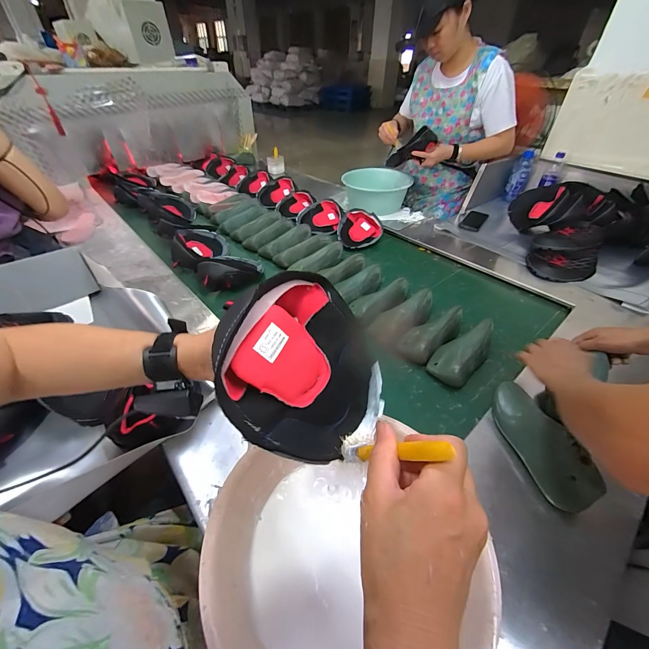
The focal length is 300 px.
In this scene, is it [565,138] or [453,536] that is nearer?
[453,536]

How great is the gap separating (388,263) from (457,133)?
667 mm

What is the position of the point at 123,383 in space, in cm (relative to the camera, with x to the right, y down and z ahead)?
(-23.0, 6.8, 34.8)

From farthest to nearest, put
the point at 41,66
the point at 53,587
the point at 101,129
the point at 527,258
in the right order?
the point at 101,129, the point at 41,66, the point at 527,258, the point at 53,587

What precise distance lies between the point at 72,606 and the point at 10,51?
2.15m

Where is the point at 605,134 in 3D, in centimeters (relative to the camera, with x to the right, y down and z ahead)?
(109.9, -74.4, 118.4)

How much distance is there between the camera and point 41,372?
12.46 inches

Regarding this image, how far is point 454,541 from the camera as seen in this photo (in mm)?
175

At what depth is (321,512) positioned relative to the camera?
0.45m

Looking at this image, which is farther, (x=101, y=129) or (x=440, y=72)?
(x=101, y=129)

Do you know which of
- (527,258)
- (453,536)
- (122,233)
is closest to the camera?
(453,536)

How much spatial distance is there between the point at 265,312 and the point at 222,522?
25.3cm

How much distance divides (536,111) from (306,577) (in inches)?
104.81

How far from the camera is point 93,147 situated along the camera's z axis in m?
1.61

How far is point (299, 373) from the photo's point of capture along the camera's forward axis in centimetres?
31.4

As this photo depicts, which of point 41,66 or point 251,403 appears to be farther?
point 41,66

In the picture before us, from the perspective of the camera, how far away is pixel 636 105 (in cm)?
109.2

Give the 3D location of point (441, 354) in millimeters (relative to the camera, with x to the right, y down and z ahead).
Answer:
(275, 71, 715)

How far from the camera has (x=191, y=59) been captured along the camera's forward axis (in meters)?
1.82

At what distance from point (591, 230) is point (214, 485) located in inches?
51.90

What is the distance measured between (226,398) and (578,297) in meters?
1.09

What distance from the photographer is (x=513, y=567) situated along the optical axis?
16.46 inches

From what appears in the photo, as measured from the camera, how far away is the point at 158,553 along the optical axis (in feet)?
1.39
